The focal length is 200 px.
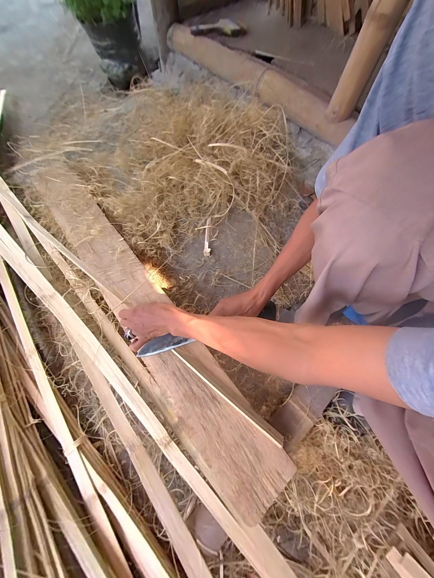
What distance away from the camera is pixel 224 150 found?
639mm

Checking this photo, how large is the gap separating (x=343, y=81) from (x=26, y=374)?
3.540ft

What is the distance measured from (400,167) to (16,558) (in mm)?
707

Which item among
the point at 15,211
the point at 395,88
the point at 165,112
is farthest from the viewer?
the point at 165,112

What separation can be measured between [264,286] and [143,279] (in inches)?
12.11

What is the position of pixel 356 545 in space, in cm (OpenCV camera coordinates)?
(26.3, 48.4, 36.9)

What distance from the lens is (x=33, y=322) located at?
1.777 feet

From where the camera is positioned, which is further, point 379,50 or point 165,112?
point 165,112

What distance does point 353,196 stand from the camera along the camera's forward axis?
15.9 centimetres

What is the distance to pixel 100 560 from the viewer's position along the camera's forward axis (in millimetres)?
350

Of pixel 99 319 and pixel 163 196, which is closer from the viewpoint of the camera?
pixel 99 319

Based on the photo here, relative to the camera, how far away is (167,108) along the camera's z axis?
0.722 meters

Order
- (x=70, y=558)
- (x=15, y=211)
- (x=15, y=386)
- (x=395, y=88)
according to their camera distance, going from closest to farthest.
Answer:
(x=395, y=88) → (x=70, y=558) → (x=15, y=386) → (x=15, y=211)

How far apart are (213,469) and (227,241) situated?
566 mm

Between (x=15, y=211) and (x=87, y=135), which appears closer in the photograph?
(x=15, y=211)

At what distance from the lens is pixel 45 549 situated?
0.342 meters

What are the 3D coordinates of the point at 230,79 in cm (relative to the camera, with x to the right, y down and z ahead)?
(4.7, -70.3, 65.9)

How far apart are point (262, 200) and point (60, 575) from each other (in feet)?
3.150

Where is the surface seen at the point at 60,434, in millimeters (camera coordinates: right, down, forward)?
(-341, 316, 427)

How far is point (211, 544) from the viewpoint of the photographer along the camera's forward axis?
0.364 meters

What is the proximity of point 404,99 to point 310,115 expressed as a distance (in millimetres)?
508

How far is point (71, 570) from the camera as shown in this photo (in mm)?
346

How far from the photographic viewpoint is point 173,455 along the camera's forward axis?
0.396m
